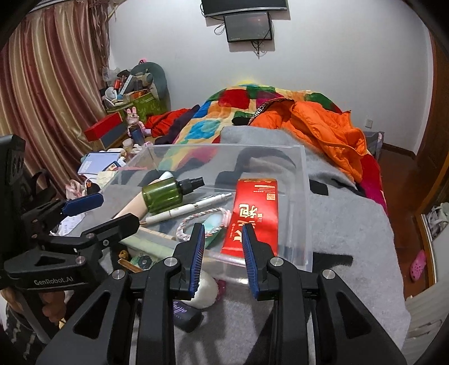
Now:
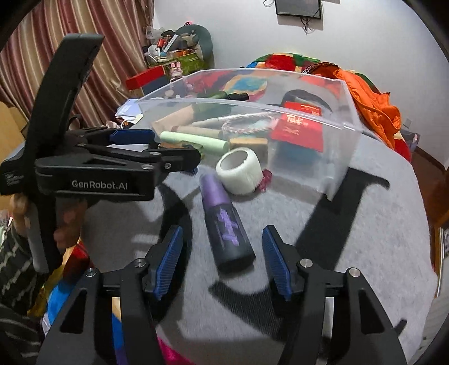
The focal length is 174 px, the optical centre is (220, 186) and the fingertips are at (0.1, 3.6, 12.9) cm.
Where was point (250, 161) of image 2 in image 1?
[203, 286]
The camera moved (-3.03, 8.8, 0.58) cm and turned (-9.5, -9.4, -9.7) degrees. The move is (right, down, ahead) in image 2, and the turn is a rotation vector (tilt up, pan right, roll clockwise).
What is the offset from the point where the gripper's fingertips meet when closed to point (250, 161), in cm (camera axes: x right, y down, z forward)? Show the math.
Match in image 1: (203, 286)
Lens distortion: too large to triangulate
Depth ≈ 14.0 cm
Right of the camera = (x − centre x) × depth / focal length = (250 − 220) × 14.0 / 174 = 2.4 cm
Down from the camera = (y − centre y) × depth / focal length = (161 − 186) × 14.0 / 174 = -2.0 cm
Offset = (right, down, depth) − fingertips = (2.4, -2.0, 14.0) − (0.1, 3.6, 12.9) = (2.3, -5.6, 1.1) cm
Between the fingers? no
